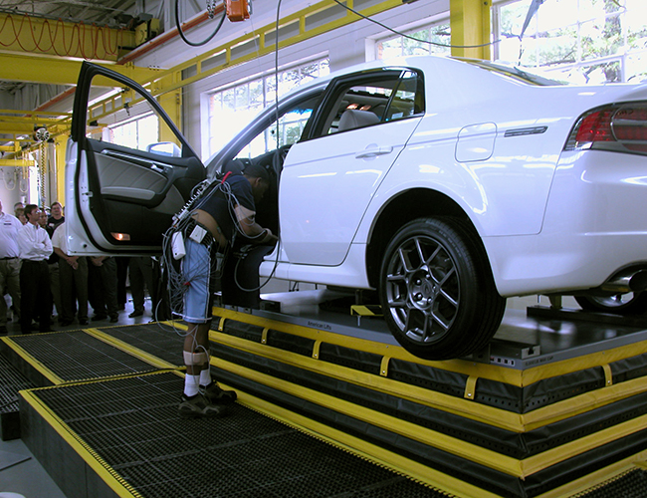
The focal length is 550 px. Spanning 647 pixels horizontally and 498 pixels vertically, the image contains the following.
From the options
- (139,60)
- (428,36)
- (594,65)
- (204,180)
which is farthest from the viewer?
(139,60)

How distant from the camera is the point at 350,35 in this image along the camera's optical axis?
8.08 m

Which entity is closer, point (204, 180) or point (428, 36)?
point (204, 180)

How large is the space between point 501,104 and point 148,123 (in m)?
14.0

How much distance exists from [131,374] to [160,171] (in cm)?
162

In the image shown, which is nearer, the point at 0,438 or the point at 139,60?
the point at 0,438

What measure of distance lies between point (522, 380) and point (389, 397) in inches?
29.6

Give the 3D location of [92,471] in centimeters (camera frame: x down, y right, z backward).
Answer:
(102, -107, -254)

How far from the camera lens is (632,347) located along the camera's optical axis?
2729 mm

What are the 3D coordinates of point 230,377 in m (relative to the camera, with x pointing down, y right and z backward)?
(0.93, -0.67, -3.98)

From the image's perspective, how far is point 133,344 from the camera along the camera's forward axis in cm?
555

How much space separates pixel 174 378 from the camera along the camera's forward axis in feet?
13.9

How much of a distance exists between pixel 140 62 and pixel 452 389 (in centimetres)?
1141

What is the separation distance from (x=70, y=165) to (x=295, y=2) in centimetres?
520

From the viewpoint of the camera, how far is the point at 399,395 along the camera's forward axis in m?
2.68

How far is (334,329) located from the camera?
314 cm

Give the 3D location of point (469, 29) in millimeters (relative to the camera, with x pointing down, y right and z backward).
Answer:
(-2017, 1340, -5070)

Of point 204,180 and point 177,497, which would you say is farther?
point 204,180

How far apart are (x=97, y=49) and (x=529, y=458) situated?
11.6m

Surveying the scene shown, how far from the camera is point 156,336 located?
19.4 feet

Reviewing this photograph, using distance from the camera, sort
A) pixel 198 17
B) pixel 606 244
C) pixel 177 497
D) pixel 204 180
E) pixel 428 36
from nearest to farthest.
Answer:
1. pixel 606 244
2. pixel 177 497
3. pixel 204 180
4. pixel 428 36
5. pixel 198 17

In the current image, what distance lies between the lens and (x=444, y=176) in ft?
7.62

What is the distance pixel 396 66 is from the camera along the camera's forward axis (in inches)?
110
